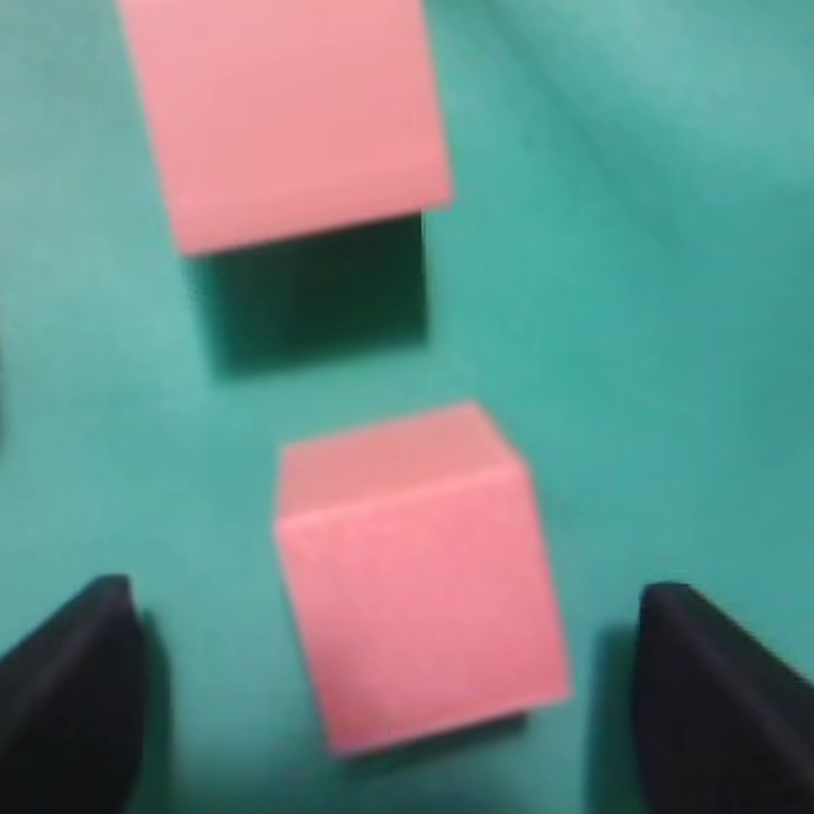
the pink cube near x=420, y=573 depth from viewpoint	109 millimetres
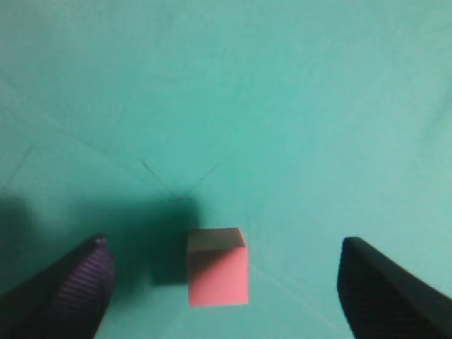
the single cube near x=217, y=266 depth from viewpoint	174 millimetres
